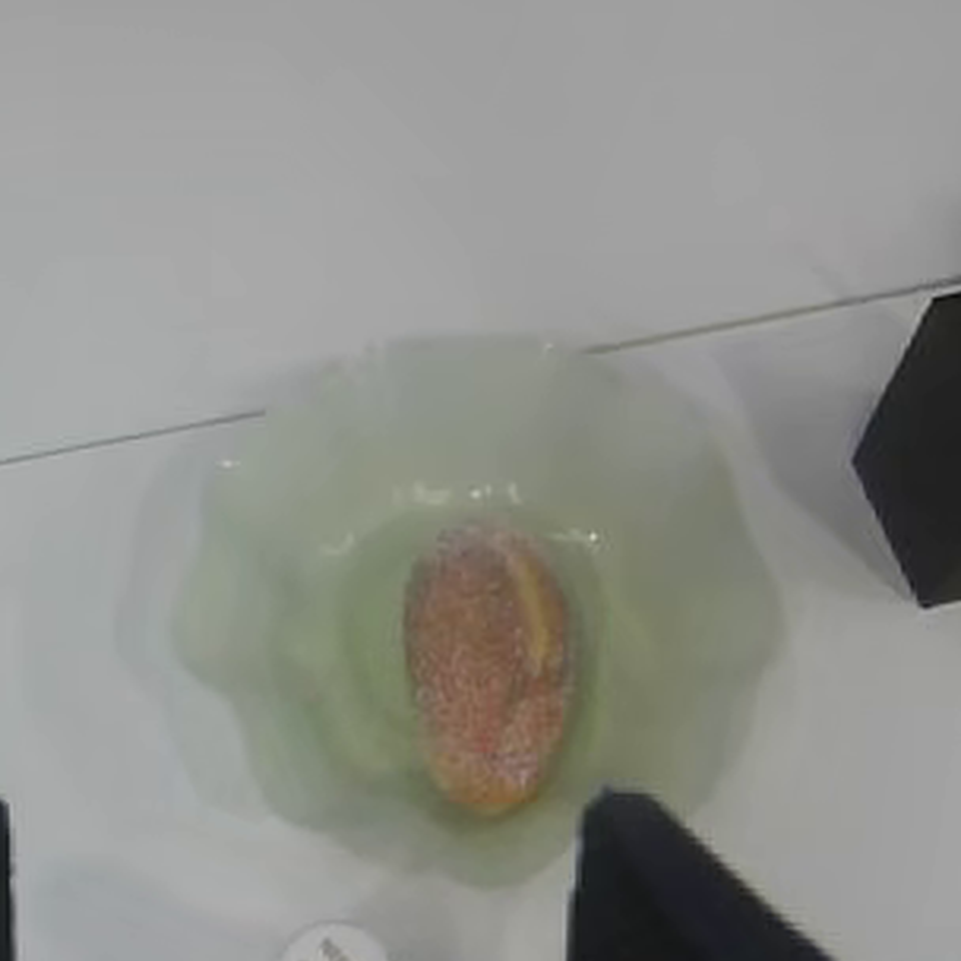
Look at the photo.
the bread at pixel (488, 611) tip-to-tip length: 10.6 cm
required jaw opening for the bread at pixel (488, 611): 5.8 cm
